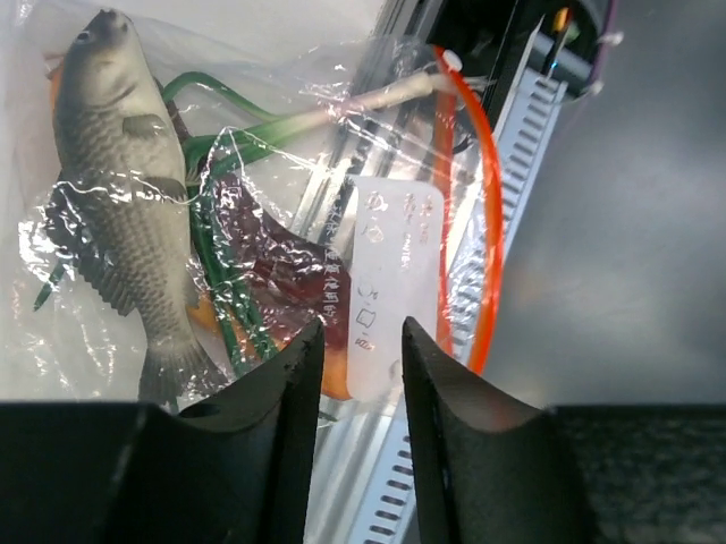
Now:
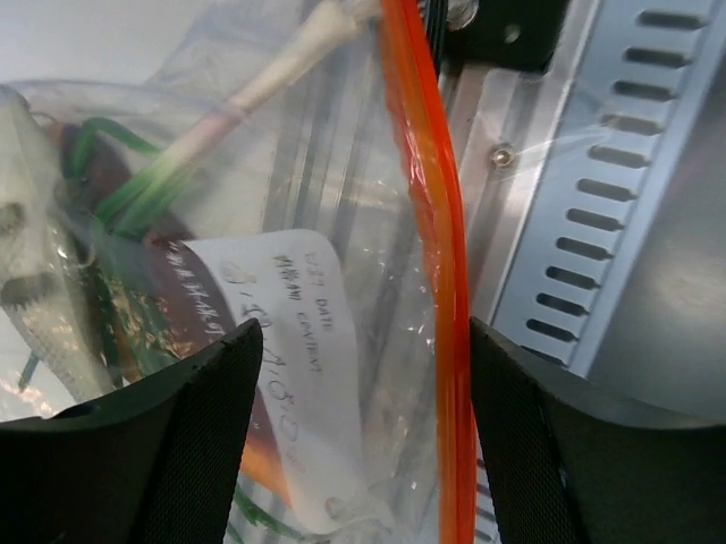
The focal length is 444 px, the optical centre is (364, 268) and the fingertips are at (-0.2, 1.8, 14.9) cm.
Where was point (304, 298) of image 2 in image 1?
[413, 223]
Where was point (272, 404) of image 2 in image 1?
[356, 300]
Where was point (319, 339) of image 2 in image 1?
[413, 249]
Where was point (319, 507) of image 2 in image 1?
[380, 374]
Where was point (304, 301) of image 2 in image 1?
[412, 224]
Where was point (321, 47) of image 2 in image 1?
[419, 92]
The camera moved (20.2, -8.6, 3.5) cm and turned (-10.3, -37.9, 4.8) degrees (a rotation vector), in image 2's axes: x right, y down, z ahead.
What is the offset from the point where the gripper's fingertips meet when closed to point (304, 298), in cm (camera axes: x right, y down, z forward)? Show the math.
Match in image 1: (413, 223)
Lens distortion: small
Corrected for the turn = (413, 223) rotated by (10.3, 37.9, -4.8) degrees = (798, 79)
Disparity in x = 798 − 304 = 494 px
Pixels from centre = 798 − 364 = 434 px
Depth = (focal length × move right − pixels from centre × move ahead) / disparity = (444 × 20.2 − 434 × 3.5) / 494 = (8968.8 − 1519) / 494 = 7449.8 / 494 = 15.1 cm
Right of the camera = (x − centre x) × depth / focal length = (304 − 364) × 15.1 / 444 = -2.0 cm
Down from the camera = (y − centre y) × depth / focal length = (298 − 268) × 15.1 / 444 = 1.0 cm
Offset = (right, down, depth) − fingertips = (-2.0, 1.0, 15.1) − (-0.2, 1.8, 14.9) = (-1.8, -0.8, 0.2) cm
Between the fingers? maybe
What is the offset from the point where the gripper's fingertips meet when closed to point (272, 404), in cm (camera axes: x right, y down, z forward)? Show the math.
Match in image 1: (356, 300)
Lens distortion: small
Corrected for the turn = (356, 300) rotated by (10.3, 37.9, -4.8) degrees = (698, 200)
Disparity in x = 698 − 272 = 426 px
Pixels from centre = 698 − 364 = 334 px
Depth = (focal length × move right − pixels from centre × move ahead) / disparity = (444 × 20.2 − 334 × 3.5) / 426 = (8968.8 − 1169) / 426 = 7799.8 / 426 = 18.3 cm
Right of the camera = (x − centre x) × depth / focal length = (272 − 364) × 18.3 / 444 = -3.8 cm
Down from the camera = (y − centre y) × depth / focal length = (404 − 268) × 18.3 / 444 = 5.6 cm
Offset = (right, down, depth) − fingertips = (-3.8, 5.6, 18.3) − (-0.2, 1.8, 14.9) = (-3.6, 3.8, 3.4) cm
Between the fingers? no
